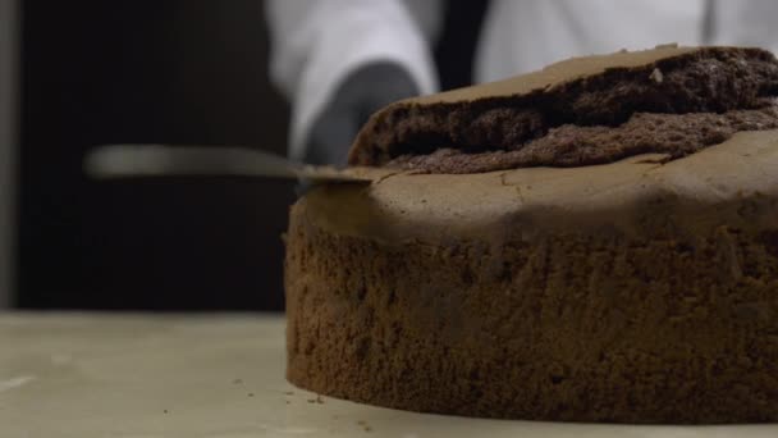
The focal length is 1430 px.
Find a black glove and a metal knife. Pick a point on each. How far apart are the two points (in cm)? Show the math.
Black glove: at (355, 109), depth ≈ 105.8 cm
Metal knife: at (205, 163), depth ≈ 58.6 cm
Offset in the image plane ≈ 7.7 cm
Depth offset = 105.8 - 58.6 = 47.2 cm
Straight-line distance = √(offset in the image plane² + depth offset²) = √(7.7² + 47.2²) = 47.8 cm
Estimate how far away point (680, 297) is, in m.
0.63
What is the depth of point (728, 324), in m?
0.63
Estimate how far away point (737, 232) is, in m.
0.63
